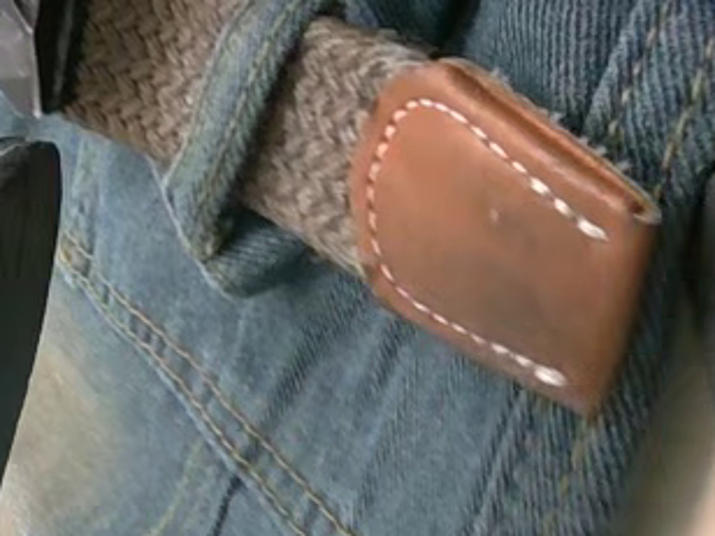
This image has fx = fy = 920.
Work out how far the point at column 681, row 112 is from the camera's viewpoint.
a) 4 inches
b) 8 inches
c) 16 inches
a
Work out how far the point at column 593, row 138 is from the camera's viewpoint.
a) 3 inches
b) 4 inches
b
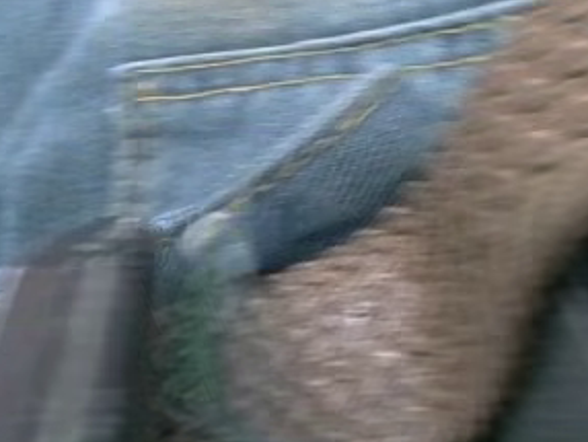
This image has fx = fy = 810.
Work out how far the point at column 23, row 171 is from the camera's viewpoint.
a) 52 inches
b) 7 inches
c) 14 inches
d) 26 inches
b
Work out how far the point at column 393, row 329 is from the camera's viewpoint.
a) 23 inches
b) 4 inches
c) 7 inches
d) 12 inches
b
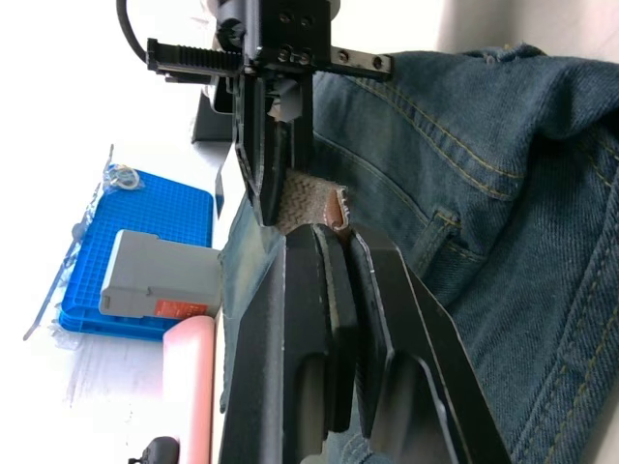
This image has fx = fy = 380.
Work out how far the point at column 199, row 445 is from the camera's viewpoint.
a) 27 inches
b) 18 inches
b
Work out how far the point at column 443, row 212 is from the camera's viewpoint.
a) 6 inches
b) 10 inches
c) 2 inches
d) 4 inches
a
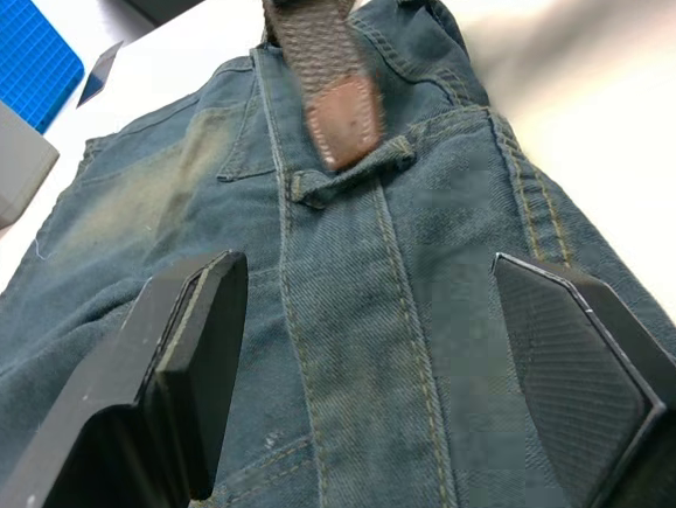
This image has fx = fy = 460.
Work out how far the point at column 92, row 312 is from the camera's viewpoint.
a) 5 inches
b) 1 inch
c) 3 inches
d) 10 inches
d
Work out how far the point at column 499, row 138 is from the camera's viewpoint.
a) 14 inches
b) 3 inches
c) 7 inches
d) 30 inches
c
